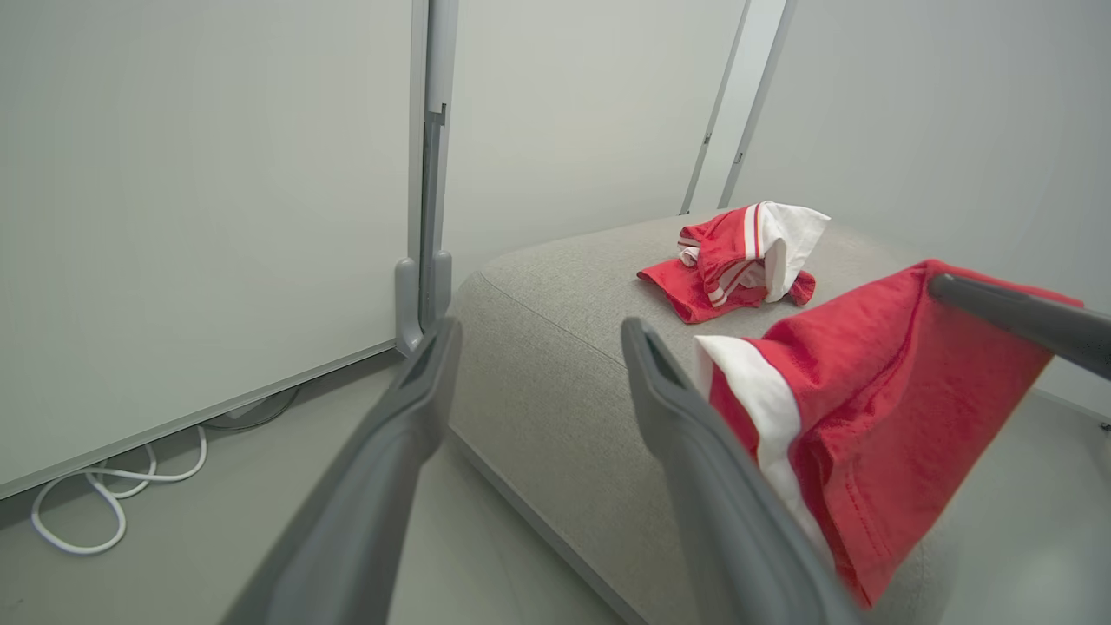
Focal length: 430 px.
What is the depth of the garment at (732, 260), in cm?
46.9
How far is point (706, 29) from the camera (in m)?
1.13
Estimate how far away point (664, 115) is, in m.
1.16
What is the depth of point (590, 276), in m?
0.51
